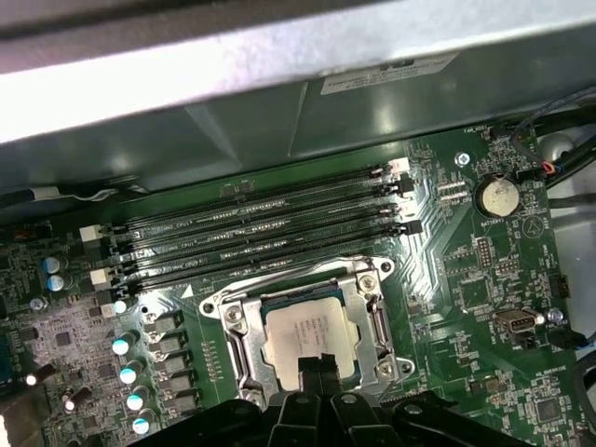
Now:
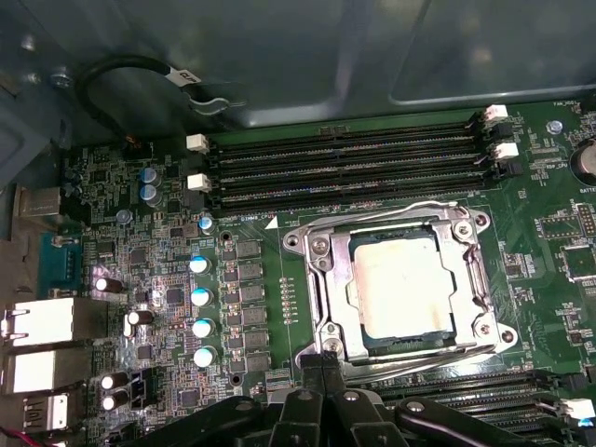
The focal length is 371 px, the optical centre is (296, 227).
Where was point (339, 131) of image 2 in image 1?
[243, 190]
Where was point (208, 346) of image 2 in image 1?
[146, 410]
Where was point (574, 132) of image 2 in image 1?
[481, 162]
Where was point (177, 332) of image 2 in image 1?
[115, 401]
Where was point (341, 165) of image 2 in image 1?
[248, 226]
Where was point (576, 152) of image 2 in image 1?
[480, 186]
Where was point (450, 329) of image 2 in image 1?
[355, 374]
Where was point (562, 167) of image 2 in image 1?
[467, 201]
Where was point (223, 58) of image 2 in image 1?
[91, 176]
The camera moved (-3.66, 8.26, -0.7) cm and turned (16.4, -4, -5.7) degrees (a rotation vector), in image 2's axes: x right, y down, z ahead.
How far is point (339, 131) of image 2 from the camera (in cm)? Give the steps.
In image 1: (243, 190)
Lens distortion: small
Corrected for the turn = (243, 190) rotated by (-16.4, 4, 5.7) degrees = (268, 293)
Disparity in y = 293 - 131 = 162 px
Pixels from centre = 293 - 227 = 66 px
Depth = (focal length · move down - pixels from centre · move ahead) / disparity = (371 · 8.26 - 66 · (-0.7)) / 162 = (3064.46 - (-46.2)) / 162 = 3110.66 / 162 = 19.2 cm
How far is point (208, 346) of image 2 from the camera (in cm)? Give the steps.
In image 1: (146, 410)
Lens distortion: small
Corrected for the turn = (146, 410) rotated by (-16.4, 4, 5.7) degrees = (122, 540)
Disparity in y = 540 - 346 = 194 px
Pixels from centre = 540 - 227 = 313 px
Depth = (focal length · move down - pixels from centre · move ahead) / disparity = (371 · 8.26 - 313 · (-0.7)) / 194 = (3064.46 - (-219.1)) / 194 = 3283.56 / 194 = 16.9 cm
